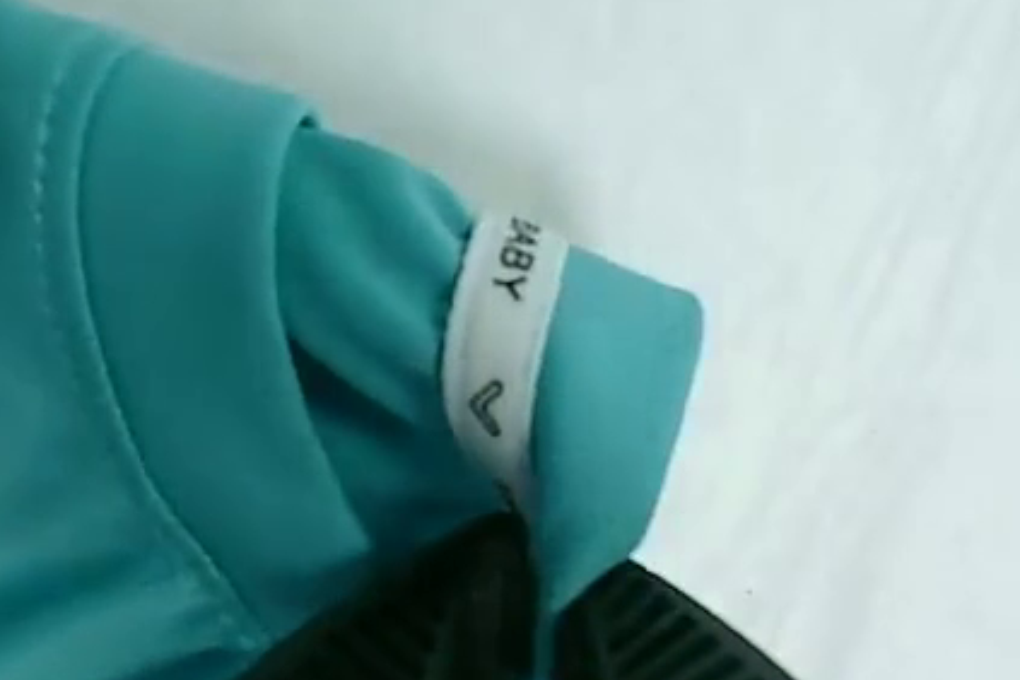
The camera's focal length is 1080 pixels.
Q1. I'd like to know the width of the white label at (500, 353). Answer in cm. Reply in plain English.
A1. Just about 1.1 centimeters.

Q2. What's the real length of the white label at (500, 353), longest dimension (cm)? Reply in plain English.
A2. close to 2.9 centimeters

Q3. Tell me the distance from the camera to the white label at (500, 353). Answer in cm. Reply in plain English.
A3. That's 12.4 centimeters.

